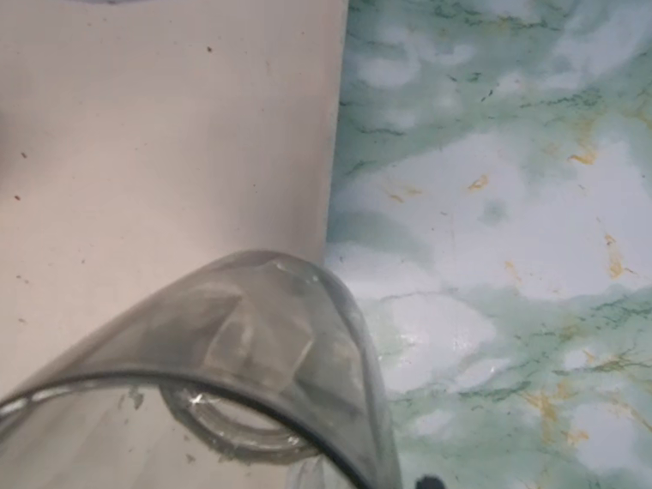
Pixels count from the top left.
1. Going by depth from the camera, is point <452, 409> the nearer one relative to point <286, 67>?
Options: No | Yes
No
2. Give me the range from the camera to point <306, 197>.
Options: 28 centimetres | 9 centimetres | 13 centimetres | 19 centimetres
19 centimetres
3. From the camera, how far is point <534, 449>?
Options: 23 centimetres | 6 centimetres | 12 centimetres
23 centimetres
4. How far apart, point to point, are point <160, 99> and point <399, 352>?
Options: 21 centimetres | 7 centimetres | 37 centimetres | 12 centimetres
12 centimetres
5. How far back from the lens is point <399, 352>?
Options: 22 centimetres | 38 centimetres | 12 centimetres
22 centimetres
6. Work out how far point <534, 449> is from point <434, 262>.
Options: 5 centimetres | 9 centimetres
9 centimetres
